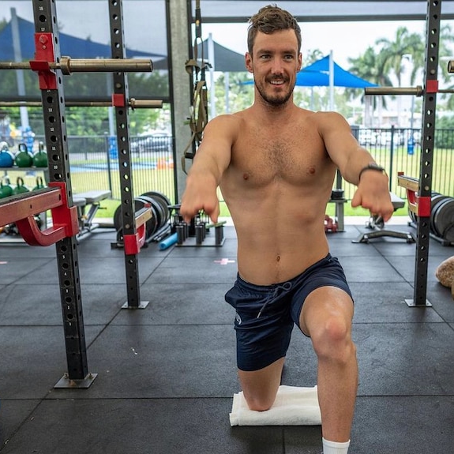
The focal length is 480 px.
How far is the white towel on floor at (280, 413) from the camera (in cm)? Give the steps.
Edge pixels: (232, 406), (319, 405)
Actual span ≈ 37.5 cm
Span in pixels = √((319 - 232)² + (406 - 405)²) = 87 px
Depth = focal length · actual span / span in pixels = 480 · 37.5 / 87 = 206.9 cm
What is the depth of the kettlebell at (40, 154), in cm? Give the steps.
Edge pixels: (40, 141), (40, 167)
Actual span ≈ 29.4 cm
Span in pixels = 167 - 141 = 26 px
Depth = focal length · actual span / span in pixels = 480 · 29.4 / 26 = 542.8 cm
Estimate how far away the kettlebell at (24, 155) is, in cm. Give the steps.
Edge pixels: (23, 143), (23, 167)
Actual span ≈ 27.3 cm
Span in pixels = 167 - 143 = 24 px
Depth = focal length · actual span / span in pixels = 480 · 27.3 / 24 = 546.0 cm
